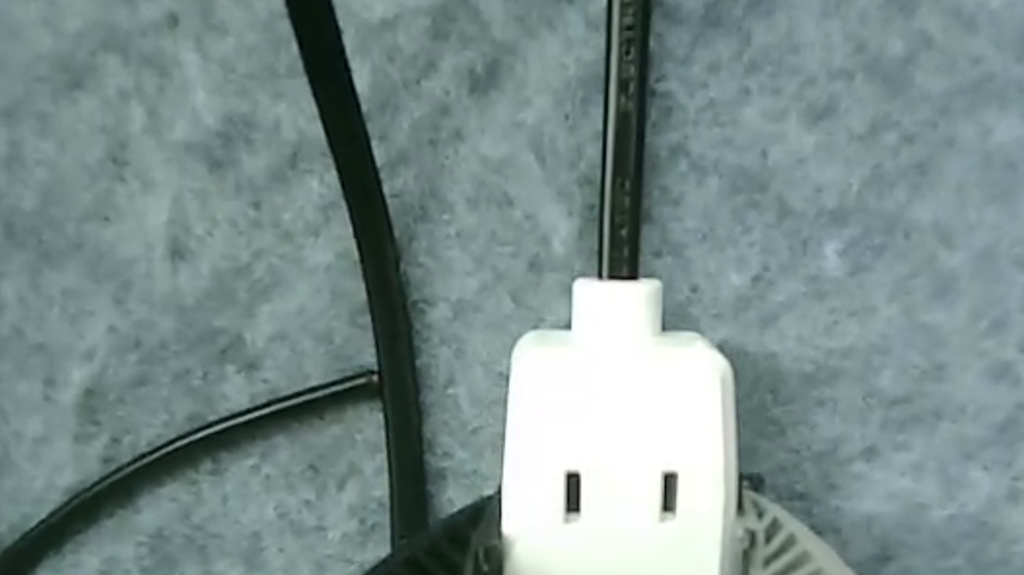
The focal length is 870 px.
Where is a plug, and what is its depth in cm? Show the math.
Position in the image: (618, 490)
Opposite edges: (502, 495), (735, 495)
Size in the image = 735 - 502 = 233 px
True size: about 3.0 cm
Distance = focal length * true size / size in the image = 870 * 3.0 / 233 = 11.2 cm
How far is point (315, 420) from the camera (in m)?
0.128
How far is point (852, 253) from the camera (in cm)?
11.4
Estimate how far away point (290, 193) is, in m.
0.118
